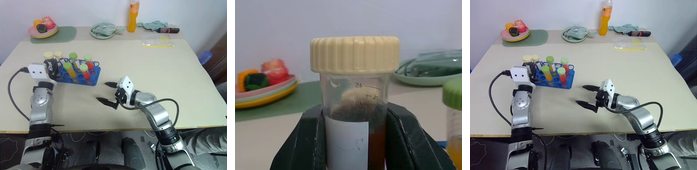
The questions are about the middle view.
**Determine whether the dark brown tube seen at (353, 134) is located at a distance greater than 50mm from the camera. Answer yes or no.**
yes

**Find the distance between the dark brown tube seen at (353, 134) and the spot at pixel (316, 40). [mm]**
~36mm

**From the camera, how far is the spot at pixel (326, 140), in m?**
~0.081m

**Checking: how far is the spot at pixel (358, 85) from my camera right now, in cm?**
~7.3cm

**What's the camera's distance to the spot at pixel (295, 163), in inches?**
~2.3in

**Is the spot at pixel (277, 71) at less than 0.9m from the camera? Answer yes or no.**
yes

